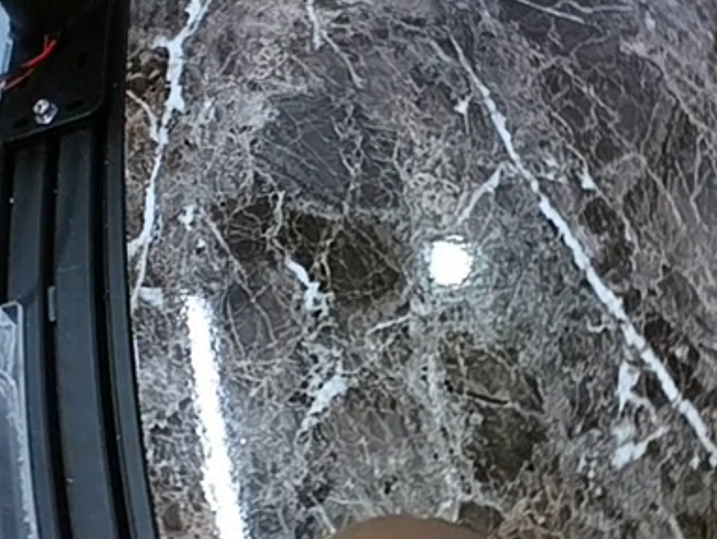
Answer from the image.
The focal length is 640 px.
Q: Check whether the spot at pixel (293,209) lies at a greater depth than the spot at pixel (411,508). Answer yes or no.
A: Yes
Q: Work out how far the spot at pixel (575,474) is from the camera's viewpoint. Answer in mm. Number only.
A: 233
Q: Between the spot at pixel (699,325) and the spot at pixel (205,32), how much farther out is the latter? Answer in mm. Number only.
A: 95
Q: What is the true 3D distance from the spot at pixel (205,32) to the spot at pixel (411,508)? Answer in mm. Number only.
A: 273
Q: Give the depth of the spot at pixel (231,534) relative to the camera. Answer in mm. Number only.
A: 237
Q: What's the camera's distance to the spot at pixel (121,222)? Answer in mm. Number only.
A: 299
